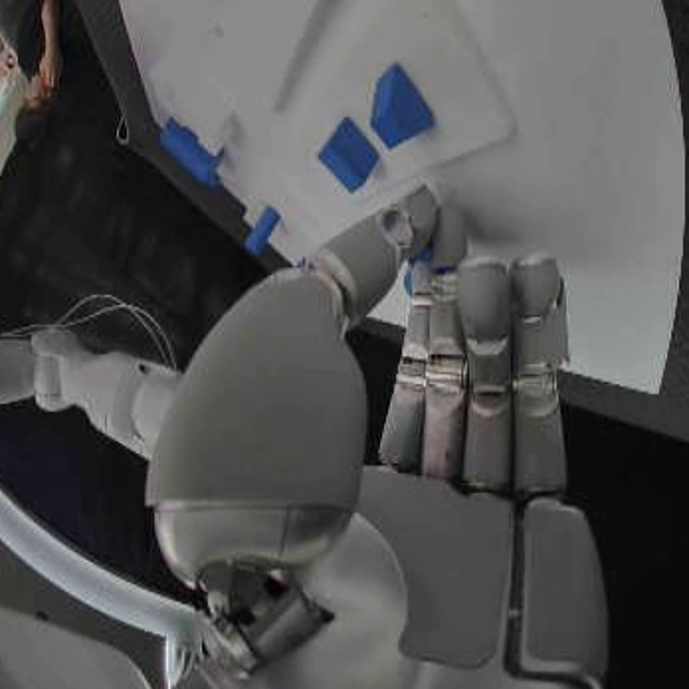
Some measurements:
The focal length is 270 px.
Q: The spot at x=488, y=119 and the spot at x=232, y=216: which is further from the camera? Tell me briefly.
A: The spot at x=232, y=216, by depth.
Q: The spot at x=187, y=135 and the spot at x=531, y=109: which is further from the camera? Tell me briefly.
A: The spot at x=187, y=135, by depth.
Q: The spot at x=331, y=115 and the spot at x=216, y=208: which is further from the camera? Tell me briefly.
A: The spot at x=216, y=208, by depth.
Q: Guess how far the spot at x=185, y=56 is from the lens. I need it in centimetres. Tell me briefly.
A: Estimated at 12 centimeters.
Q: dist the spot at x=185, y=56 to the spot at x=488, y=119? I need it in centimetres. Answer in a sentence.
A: I get 18 centimeters.
